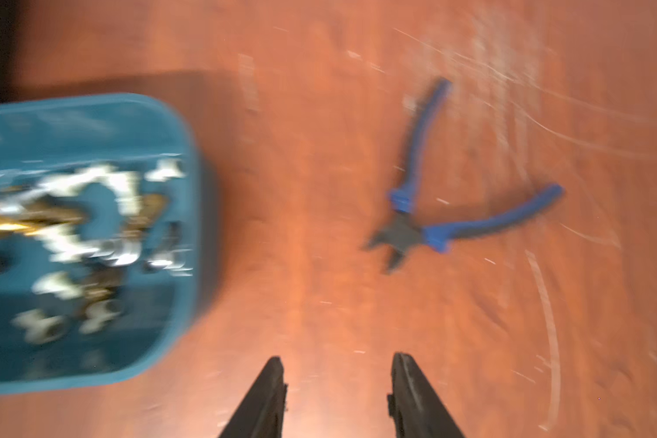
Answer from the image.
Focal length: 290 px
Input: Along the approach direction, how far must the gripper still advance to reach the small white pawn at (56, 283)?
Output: approximately 116 millimeters
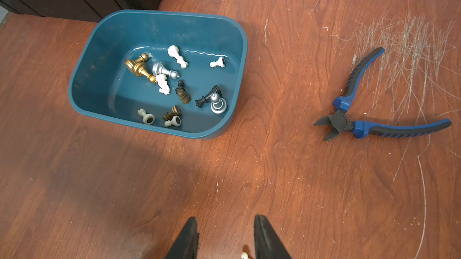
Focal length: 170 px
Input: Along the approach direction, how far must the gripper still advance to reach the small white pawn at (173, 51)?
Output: approximately 257 millimeters
